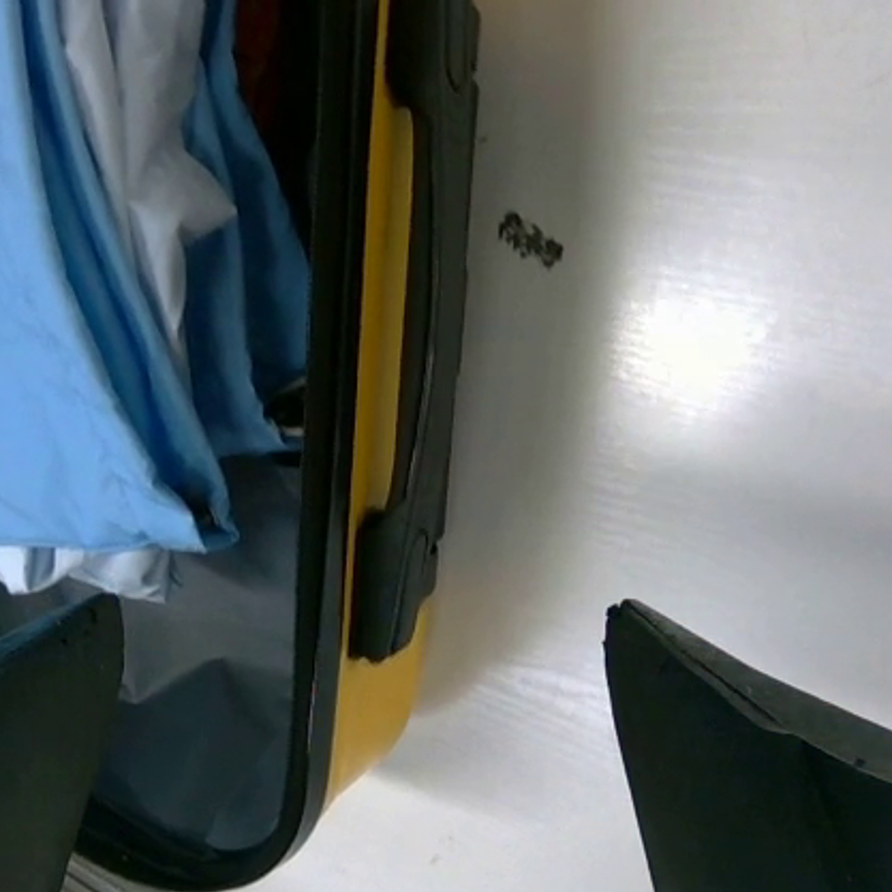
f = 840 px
Please indicate whether the robot's gripper is to the left or right of the black handle at column 433, row 33 in the image.
(1) left
(2) right
(1) left
With a forward move of 9 cm, do the fingertips end up short of where they'd be level with the black handle at column 433, row 33?
(1) No
(2) Yes
(2) Yes
